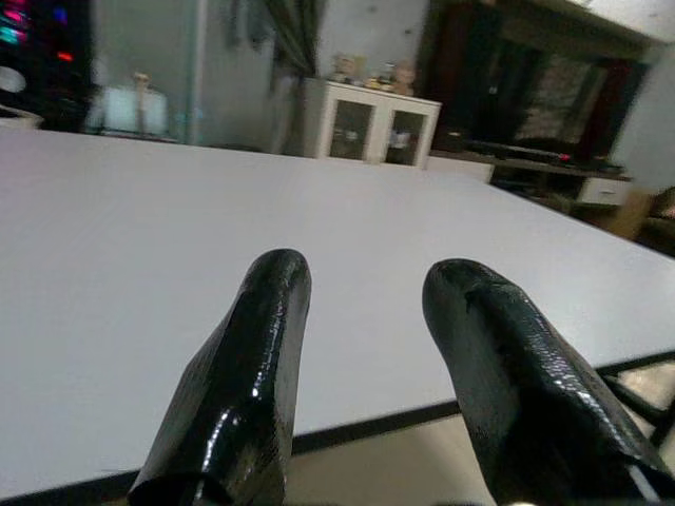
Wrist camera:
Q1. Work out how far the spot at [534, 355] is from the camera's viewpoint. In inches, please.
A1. 2.5 in from the camera.

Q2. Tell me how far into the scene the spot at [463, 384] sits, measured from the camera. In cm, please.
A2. 8.1 cm, roughly.

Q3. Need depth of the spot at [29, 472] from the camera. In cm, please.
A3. Estimated at 15.4 cm.

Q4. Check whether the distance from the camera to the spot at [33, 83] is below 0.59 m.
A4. no

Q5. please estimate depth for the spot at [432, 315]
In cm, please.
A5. Estimated at 9.9 cm.

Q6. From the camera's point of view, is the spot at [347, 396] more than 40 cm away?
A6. no

